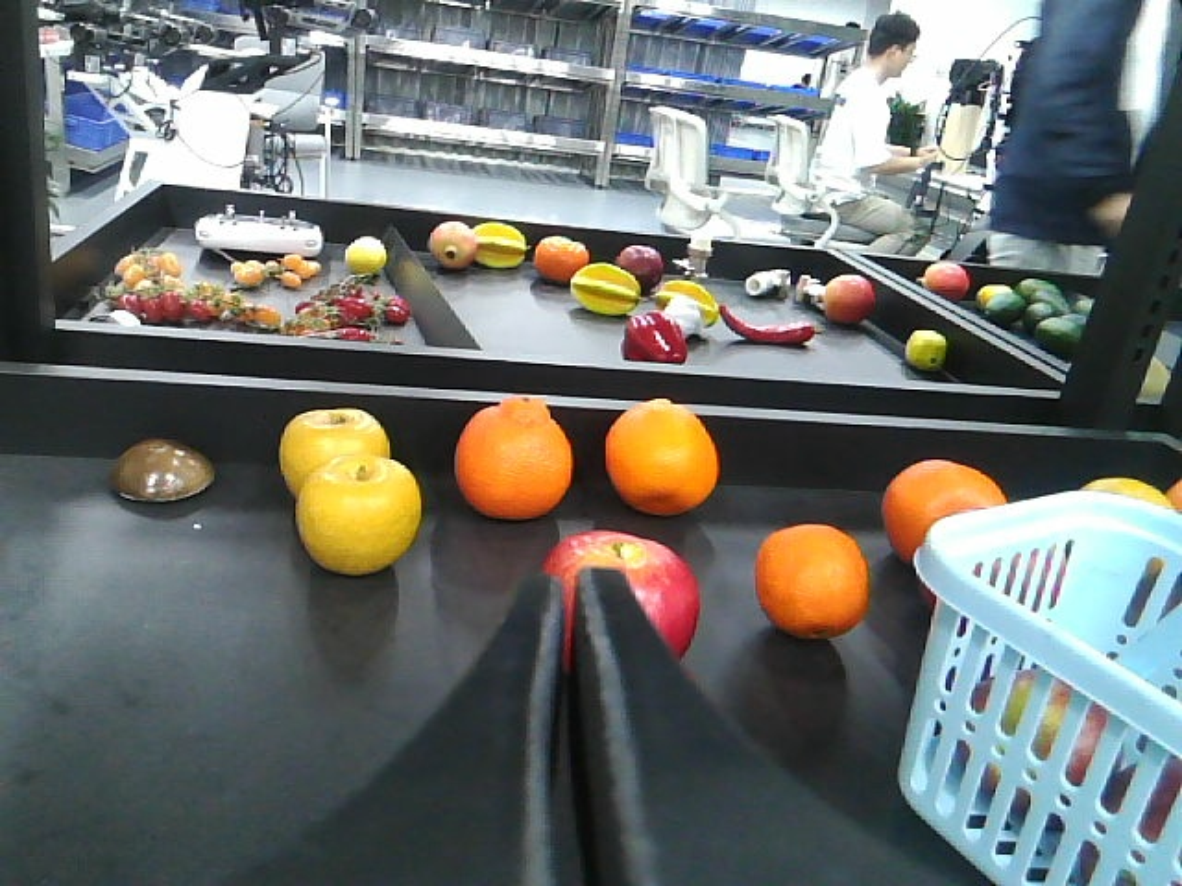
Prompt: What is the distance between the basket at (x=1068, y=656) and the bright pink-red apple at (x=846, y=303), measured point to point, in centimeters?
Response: 109.8

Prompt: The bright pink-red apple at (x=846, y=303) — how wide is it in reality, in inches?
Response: 3.0

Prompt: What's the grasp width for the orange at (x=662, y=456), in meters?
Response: 0.091

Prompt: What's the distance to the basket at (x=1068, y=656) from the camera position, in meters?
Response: 0.377

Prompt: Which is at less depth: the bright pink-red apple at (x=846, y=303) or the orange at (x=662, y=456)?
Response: orange

